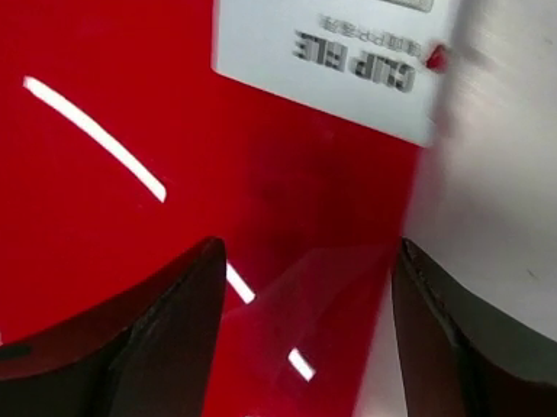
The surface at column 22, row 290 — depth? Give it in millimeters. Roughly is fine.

248 mm.

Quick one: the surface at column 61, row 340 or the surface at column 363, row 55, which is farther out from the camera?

The surface at column 363, row 55.

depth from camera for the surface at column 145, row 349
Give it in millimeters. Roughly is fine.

90 mm.

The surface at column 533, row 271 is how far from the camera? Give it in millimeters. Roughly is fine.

131 mm.

